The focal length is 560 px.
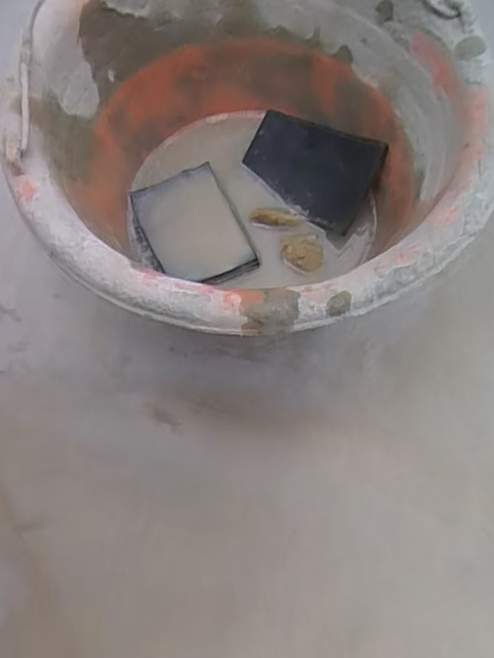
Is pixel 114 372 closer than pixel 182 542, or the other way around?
pixel 182 542

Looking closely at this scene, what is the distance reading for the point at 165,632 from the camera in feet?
1.111

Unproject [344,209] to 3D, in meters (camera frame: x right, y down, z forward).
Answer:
(0.066, -0.081, 0.375)

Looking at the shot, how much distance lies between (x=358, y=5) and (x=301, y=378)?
24.2cm

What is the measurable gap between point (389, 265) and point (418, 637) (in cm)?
23.1

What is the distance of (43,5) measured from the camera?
303 millimetres

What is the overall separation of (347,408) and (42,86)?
10.69 inches

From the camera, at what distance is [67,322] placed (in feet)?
1.334

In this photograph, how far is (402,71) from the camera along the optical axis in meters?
0.339

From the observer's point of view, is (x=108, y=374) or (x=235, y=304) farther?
(x=108, y=374)

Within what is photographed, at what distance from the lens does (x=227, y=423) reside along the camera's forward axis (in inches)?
15.11

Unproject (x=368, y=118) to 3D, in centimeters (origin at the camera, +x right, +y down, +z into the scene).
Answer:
(8.2, -14.2, 37.3)

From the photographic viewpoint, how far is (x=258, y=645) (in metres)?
0.334

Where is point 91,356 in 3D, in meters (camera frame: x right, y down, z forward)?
(-0.110, 0.019, 0.397)

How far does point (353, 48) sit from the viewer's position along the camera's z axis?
361 millimetres

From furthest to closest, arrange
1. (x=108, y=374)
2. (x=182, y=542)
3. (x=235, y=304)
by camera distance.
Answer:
(x=108, y=374)
(x=182, y=542)
(x=235, y=304)

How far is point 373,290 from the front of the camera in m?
0.242

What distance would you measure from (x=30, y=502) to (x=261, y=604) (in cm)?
15.8

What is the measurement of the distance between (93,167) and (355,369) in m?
0.221

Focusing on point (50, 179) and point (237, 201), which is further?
point (237, 201)

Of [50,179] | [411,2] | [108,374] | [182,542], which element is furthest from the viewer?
[108,374]

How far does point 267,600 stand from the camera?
0.343 metres

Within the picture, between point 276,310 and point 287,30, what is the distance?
0.237 m
